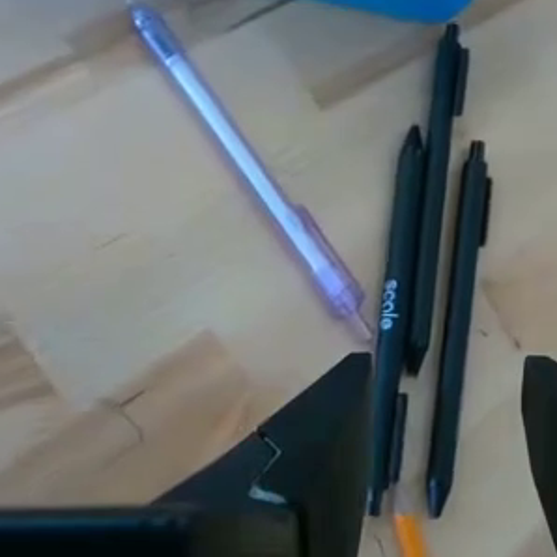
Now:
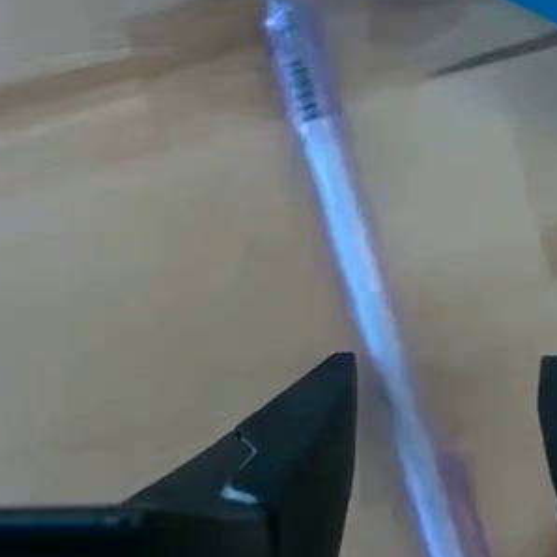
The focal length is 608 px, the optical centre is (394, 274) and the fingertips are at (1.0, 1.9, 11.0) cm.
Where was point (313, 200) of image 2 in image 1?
[185, 99]
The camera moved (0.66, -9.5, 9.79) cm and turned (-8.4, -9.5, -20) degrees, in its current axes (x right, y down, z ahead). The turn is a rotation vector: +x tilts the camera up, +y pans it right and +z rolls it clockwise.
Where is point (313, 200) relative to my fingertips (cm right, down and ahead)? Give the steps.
Match in image 1: (185, 99)
Lens distortion: small
Without the rotation = (185, 99) rotated by (8.4, 9.5, 20) degrees = (370, -40)
Shift in y = -40 - 200 = -240 px
Pixels from centre = -40 - 274 = -314 px
Depth = (focal length × move down - pixels from centre × move ahead) / shift = (608 × (-9.5) - (-314) × 9.79) / (-240) = (-5776 - (-3074.06)) / (-240) = -2701.94 / (-240) = 11.3 cm
Right of the camera = (x - centre x) × depth / focal length = (313 - 394) × 11.3 / 608 = -1.5 cm
Down from the camera = (y - centre y) × depth / focal length = (200 - 274) × 11.3 / 608 = -1.4 cm
From the fingertips = (right, down, depth) - fingertips = (-1.5, -1.4, 11.3) - (1.0, 1.9, 11.0) = (-2.5, -3.3, 0.3) cm
Between the fingers? no
